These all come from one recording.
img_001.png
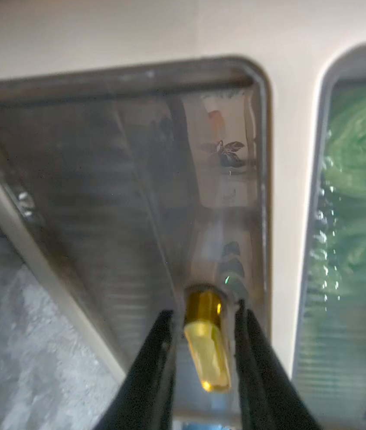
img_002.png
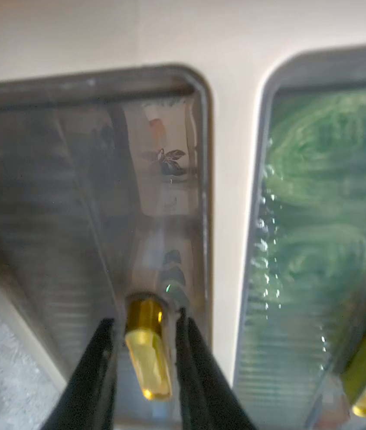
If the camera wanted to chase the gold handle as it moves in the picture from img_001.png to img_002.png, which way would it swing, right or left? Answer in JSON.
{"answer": "left"}
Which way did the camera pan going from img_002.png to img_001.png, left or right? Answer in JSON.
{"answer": "left"}
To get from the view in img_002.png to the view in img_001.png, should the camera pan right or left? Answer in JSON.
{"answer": "left"}
